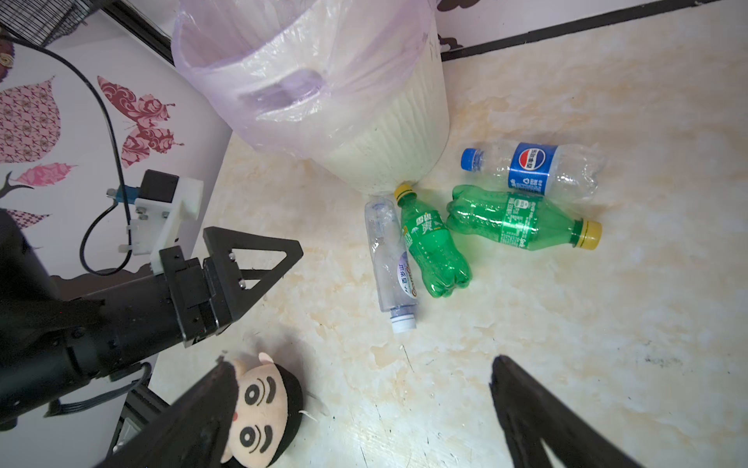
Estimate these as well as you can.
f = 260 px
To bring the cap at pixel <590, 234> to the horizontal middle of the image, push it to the left.
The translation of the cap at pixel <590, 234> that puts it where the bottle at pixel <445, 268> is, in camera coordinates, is 0.141 m to the left, 0.041 m down and 0.046 m forward.
